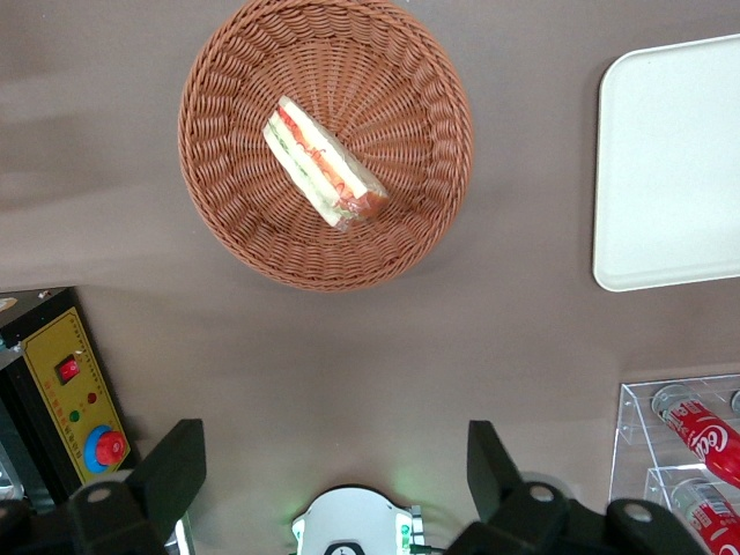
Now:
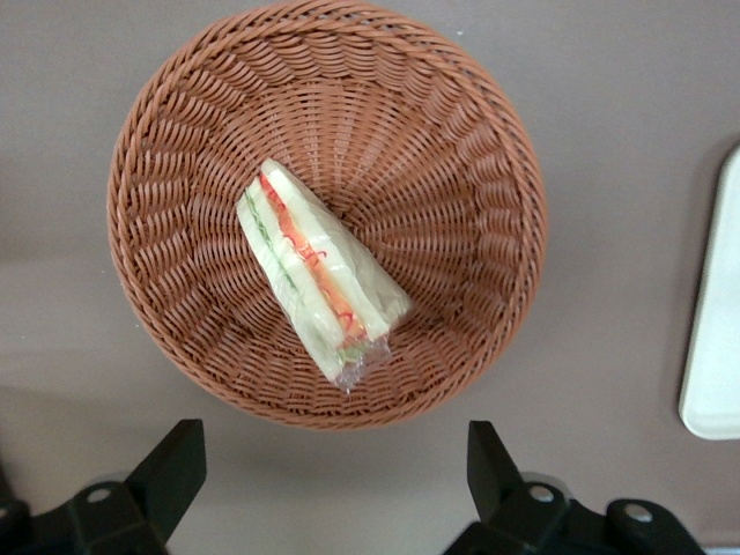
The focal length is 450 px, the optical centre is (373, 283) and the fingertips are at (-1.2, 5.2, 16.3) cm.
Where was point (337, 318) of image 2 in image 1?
[334, 188]
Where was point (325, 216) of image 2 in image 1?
[324, 131]
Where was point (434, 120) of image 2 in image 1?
[394, 63]
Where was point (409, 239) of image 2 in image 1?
[383, 150]
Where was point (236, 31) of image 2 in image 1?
[258, 9]
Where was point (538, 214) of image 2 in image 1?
[465, 120]
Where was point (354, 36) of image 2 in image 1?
[334, 7]
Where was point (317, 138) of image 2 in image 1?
[315, 80]
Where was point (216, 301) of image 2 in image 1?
[251, 206]
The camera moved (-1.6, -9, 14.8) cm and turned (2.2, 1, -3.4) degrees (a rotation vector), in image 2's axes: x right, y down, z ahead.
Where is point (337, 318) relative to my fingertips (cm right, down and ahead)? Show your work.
Match in image 1: (334, 188)
Lens distortion: small
Without the rotation = (334, 188) rotated by (-2.2, -1, 3.4) degrees = (332, 203)
Disparity in y = 203 - 318 = -115 px
Pixels from centre = 203 - 283 = -80 px
Depth = (focal length * move down - pixels from centre * move ahead) / disparity = (450 * (-9) - (-80) * 14.8) / (-115) = (-4050 - (-1184)) / (-115) = -2866 / (-115) = 24.9 cm
Right of the camera = (x - centre x) * depth / focal length = (337 - 373) * 24.9 / 450 = -2.0 cm
Down from the camera = (y - centre y) * depth / focal length = (318 - 283) * 24.9 / 450 = 1.9 cm
Offset = (right, down, depth) - fingertips = (-2.0, 1.9, 24.9) - (-1.2, 5.2, 16.3) = (-0.8, -3.3, 8.6) cm
Between the fingers? no
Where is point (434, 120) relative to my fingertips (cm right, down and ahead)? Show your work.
Match in image 1: (394, 63)
Lens distortion: small
Without the rotation = (394, 63) rotated by (-2.2, -1, 3.4) degrees = (398, 86)
Disparity in x = 398 - 434 = -36 px
Pixels from centre = 398 - 373 = 25 px
Depth = (focal length * move right - pixels from centre * move ahead) / disparity = (450 * (-1.6) - 25 * 14.8) / (-36) = (-720 - 370) / (-36) = -1090 / (-36) = 30.3 cm
Right of the camera = (x - centre x) * depth / focal length = (434 - 373) * 30.3 / 450 = 4.1 cm
Down from the camera = (y - centre y) * depth / focal length = (120 - 283) * 30.3 / 450 = -11.0 cm
Offset = (right, down, depth) - fingertips = (4.1, -11.0, 30.3) - (-1.2, 5.2, 16.3) = (5.3, -16.2, 14.0) cm
Between the fingers? no
